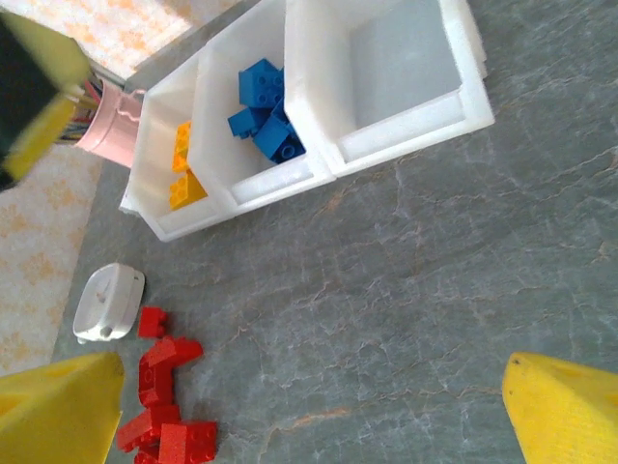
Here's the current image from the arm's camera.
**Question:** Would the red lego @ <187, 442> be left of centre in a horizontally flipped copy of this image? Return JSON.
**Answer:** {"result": "no"}

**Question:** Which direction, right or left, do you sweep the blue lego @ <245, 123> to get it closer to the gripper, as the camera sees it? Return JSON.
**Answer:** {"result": "right"}

